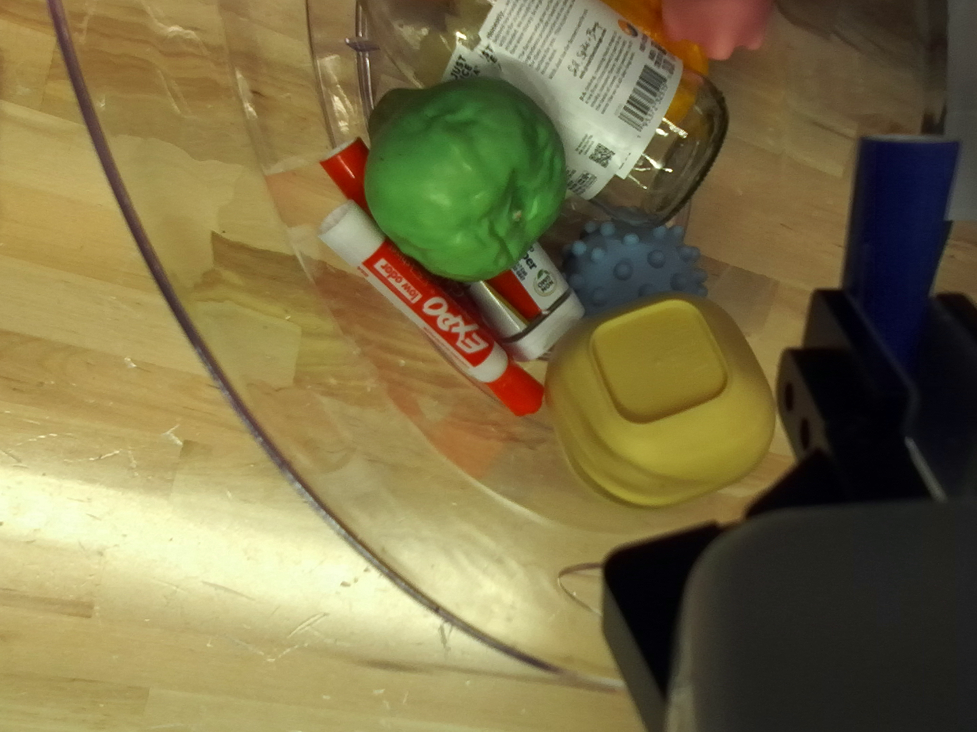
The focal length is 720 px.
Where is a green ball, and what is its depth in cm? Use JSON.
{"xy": [465, 184], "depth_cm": 23.6}
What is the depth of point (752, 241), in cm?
43.3
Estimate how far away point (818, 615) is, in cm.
6.7
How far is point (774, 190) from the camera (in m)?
0.430
